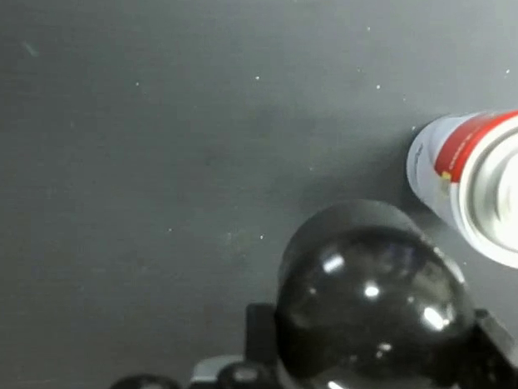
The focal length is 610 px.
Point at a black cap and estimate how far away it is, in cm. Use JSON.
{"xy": [376, 306], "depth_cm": 14.6}
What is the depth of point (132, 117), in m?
0.349
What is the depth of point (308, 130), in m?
0.339
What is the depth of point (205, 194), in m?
0.355
